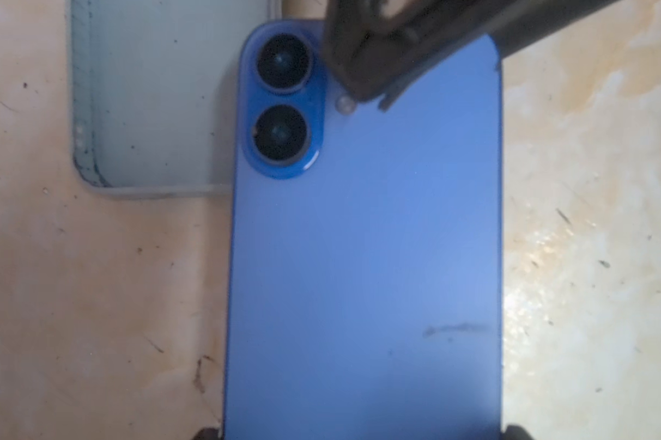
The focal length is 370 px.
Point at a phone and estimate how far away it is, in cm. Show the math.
Pixel: (361, 427)
Edge pixels: (229, 295), (501, 299)
Size in pixels = √((501 − 229)² + (299 − 295)²) = 272 px
True size ≈ 6.9 cm
Depth = focal length × true size / size in pixels = 370 × 6.9 / 272 = 9.4 cm
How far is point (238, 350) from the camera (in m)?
0.093
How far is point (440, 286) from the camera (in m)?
0.093
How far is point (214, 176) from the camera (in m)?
0.133
